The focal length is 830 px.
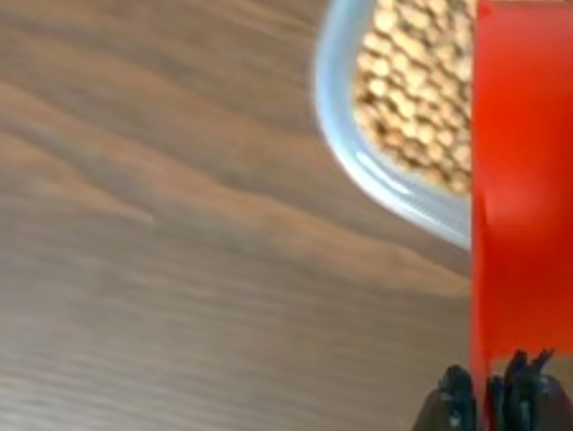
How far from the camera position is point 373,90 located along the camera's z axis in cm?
25.2

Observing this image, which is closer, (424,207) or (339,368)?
(424,207)

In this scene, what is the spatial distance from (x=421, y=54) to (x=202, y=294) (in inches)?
4.54

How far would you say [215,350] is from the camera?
302 millimetres

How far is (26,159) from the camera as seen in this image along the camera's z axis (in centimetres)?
30.6

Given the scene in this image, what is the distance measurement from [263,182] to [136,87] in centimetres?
5.6

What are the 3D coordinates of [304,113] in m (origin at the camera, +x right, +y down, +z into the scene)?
(0.008, -0.038, 0.311)

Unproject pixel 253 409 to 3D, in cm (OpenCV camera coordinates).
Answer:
(-1.0, 6.7, 30.1)

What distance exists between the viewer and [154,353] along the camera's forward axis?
301mm

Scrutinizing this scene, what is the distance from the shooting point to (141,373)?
30.1cm

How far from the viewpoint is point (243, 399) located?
0.301 meters

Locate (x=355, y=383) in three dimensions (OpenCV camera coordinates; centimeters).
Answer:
(2.6, 6.0, 30.3)

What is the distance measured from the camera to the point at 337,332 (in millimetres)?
304

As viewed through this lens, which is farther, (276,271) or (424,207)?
(276,271)

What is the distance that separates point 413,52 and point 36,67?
136 mm

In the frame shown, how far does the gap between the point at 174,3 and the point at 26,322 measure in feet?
0.396

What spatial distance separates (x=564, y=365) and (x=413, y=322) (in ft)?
0.201

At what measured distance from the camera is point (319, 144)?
12.23 inches

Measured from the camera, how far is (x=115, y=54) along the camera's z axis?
0.310m

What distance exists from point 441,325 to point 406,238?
35mm
